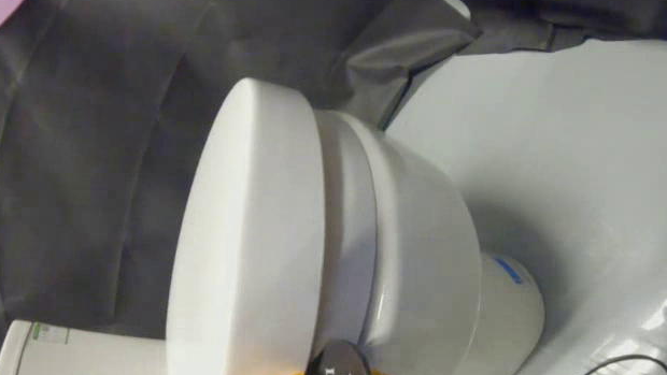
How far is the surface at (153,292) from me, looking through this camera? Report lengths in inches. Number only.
37.6
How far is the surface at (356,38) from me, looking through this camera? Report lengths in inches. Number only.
34.2
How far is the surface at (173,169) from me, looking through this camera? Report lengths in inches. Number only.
34.0
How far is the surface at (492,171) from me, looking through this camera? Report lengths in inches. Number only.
24.3
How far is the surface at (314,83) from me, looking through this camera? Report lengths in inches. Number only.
36.1
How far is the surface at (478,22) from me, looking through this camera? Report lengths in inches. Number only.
28.3
